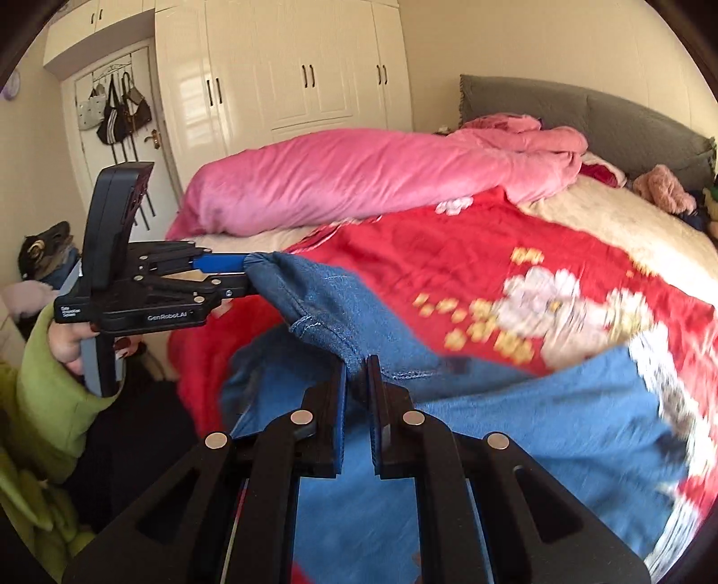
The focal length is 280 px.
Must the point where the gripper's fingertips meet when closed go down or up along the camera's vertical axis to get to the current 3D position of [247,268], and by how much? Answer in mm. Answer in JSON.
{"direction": "up", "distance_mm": 57}

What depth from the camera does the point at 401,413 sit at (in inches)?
3.25

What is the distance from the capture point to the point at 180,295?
6.08 inches

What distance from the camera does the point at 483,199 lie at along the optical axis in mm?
551

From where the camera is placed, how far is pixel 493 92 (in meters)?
1.480

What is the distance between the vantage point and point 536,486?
0.046 m

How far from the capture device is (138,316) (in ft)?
0.420

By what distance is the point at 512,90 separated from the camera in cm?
136.0

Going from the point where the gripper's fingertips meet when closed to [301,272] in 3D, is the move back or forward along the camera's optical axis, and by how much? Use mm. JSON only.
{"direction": "forward", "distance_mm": 45}

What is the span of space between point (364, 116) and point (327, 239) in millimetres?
2332

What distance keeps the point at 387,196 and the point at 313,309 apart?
1.482ft

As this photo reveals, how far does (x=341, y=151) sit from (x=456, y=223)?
27.0 centimetres

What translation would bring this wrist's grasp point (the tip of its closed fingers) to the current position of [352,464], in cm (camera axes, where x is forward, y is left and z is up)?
(3.5, 0.3, -7.9)

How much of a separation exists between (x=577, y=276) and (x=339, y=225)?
397 mm

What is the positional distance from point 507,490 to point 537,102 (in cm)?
222.7

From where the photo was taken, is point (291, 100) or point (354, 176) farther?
point (291, 100)

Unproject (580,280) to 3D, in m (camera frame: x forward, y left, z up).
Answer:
(0.289, -0.312, 0.021)

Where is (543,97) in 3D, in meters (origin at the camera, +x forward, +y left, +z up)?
(1.200, -1.308, 1.385)

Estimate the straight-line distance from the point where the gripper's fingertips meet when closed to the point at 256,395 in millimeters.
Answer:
118

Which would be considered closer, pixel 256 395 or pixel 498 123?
pixel 256 395

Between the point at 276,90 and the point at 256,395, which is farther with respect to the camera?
the point at 276,90

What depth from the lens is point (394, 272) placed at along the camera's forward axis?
1.237 feet

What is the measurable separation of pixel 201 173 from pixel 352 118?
216.8 cm

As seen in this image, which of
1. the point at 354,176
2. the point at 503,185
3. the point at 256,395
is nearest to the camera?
the point at 256,395

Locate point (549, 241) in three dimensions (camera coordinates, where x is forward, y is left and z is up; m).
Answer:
(0.392, -0.339, 0.096)

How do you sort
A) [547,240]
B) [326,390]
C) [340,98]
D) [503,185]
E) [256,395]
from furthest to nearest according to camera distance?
[340,98] > [503,185] > [547,240] > [256,395] > [326,390]

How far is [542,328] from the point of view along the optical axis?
25.1 centimetres
